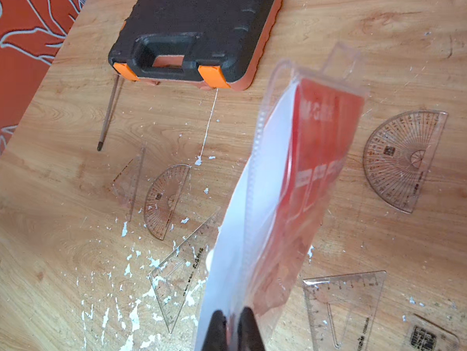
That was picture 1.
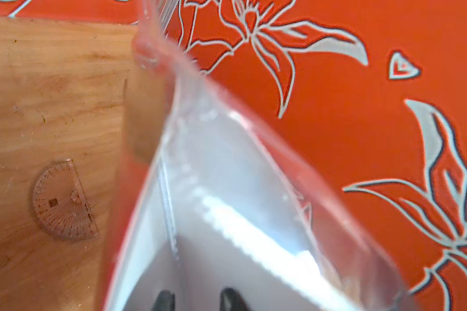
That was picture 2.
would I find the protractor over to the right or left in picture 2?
Left
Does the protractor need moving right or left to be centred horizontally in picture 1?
Left
